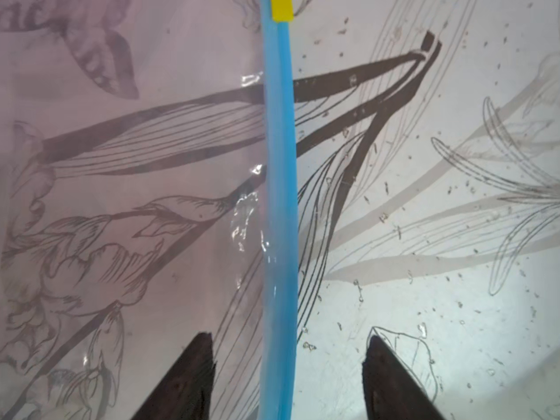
So is the bag at (x=99, y=236) left of the fingers, or right of them?
Answer: left
In the approach direction, what's the distance between the fingertips and the bag at (x=99, y=236)? Give it in millimeters. No need to be exact. Just the number.
Answer: 49
